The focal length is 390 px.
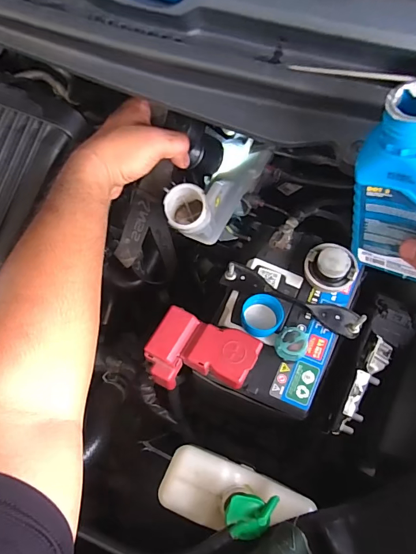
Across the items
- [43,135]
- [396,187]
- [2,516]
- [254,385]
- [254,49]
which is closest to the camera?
[2,516]

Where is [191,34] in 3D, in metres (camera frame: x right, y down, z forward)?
(-0.014, -0.176, 0.337)

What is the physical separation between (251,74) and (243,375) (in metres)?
0.228

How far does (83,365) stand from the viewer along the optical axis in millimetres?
278

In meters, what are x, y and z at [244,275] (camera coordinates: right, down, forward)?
(0.038, 0.004, 0.428)

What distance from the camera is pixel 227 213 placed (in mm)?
485

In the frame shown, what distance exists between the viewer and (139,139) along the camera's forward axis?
393 mm

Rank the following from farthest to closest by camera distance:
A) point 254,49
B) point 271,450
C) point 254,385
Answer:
point 271,450 > point 254,385 > point 254,49

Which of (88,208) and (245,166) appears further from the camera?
(245,166)

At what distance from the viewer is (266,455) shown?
50.6cm

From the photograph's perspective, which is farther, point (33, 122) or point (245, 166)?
point (245, 166)

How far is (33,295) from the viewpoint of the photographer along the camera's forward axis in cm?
26.5

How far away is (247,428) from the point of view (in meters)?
0.518

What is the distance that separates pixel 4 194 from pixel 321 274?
33.6 centimetres

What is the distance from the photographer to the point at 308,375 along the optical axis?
0.378 meters

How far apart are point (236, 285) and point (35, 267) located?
0.210 metres

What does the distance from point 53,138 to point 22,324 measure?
0.246 meters

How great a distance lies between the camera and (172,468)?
366 millimetres

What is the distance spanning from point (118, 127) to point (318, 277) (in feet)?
0.805

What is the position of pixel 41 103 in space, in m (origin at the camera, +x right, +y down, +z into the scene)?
(-0.168, -0.166, 0.430)

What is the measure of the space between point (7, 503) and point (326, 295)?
0.346m

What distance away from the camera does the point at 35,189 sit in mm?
415
